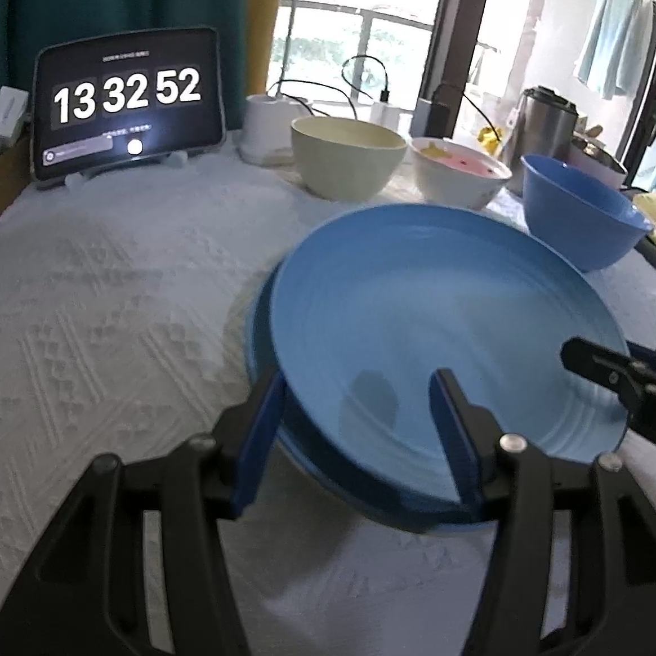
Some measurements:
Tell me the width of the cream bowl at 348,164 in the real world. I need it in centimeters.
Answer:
Maybe 10.0cm.
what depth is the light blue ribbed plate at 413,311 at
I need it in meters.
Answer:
About 0.184m.
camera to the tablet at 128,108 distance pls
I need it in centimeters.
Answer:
Looks like 29.5cm.
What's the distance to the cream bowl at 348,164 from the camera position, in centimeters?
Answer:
Roughly 29.3cm.
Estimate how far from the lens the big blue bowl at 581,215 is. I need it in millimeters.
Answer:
251mm from the camera.
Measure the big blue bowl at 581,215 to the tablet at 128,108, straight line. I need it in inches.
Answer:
I get 19.1in.
